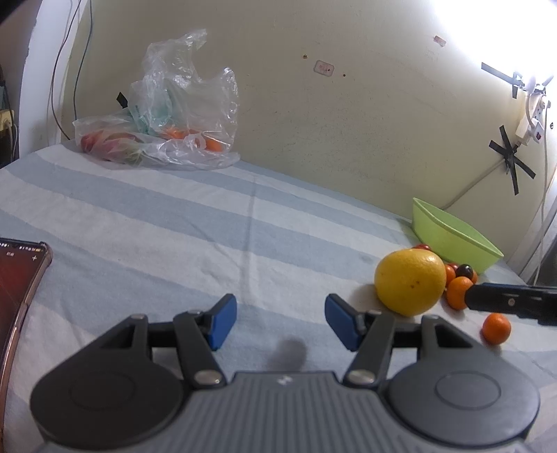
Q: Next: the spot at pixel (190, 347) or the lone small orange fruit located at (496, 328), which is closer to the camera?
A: The spot at pixel (190, 347)
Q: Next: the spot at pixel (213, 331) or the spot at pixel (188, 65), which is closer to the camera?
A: The spot at pixel (213, 331)
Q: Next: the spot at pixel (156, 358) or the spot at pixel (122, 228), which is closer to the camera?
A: The spot at pixel (156, 358)
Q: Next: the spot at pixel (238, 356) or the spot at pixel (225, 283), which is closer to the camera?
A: The spot at pixel (238, 356)
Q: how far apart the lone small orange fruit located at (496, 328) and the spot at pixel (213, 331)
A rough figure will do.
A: Roughly 293 millimeters
